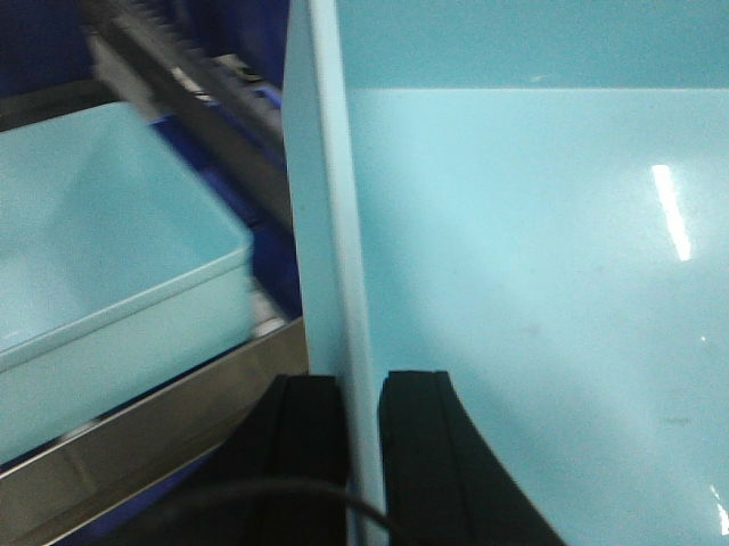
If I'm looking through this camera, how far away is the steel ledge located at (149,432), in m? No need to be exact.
0.41 m

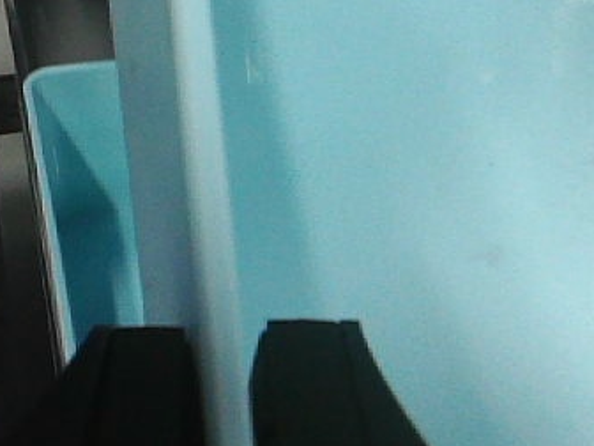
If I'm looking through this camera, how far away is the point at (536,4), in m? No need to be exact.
0.22 m

